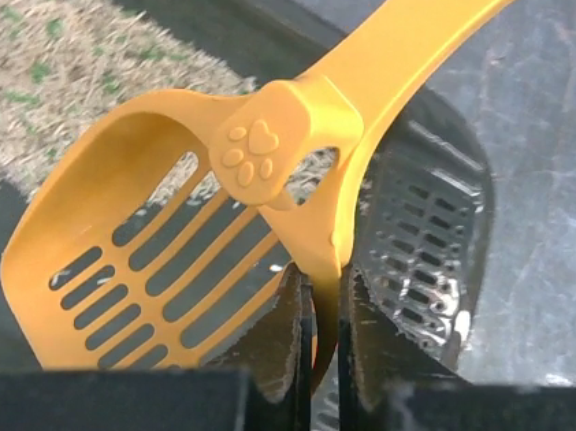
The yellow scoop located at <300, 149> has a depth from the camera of 10.9 centimetres.
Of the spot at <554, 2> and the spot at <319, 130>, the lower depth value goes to the spot at <319, 130>.
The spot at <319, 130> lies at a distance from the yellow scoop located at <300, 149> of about 0.6 centimetres.
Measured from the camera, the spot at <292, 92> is 10.8 centimetres away.
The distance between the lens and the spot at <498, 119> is 37.6 centimetres.
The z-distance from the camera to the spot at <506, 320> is 34.9 centimetres.
